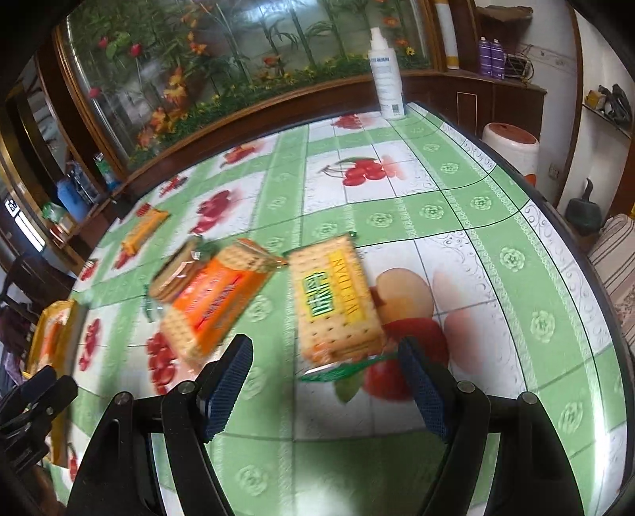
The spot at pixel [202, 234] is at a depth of 0.274 m.
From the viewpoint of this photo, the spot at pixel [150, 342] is 0.188 m away.
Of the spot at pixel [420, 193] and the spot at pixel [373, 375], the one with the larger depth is the spot at pixel [420, 193].
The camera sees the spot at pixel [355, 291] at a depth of 0.144 m.
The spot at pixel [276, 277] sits 0.195 m from the camera.
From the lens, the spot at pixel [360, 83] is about 0.825 m away.
